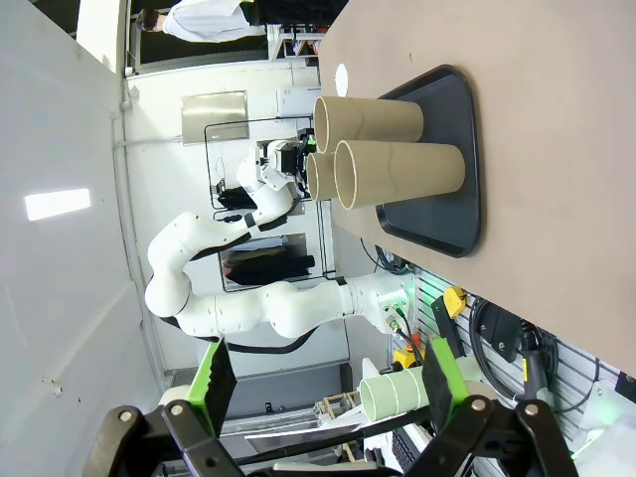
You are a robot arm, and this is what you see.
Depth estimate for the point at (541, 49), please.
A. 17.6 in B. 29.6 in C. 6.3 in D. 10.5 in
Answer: D
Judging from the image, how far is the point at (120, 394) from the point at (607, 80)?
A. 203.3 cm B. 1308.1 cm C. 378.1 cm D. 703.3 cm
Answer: C
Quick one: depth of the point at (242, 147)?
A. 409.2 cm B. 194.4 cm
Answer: A
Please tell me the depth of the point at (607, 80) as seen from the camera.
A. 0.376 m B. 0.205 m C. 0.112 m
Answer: B
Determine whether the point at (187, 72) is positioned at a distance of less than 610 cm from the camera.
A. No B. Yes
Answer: B
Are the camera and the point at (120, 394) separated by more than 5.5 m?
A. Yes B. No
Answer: B
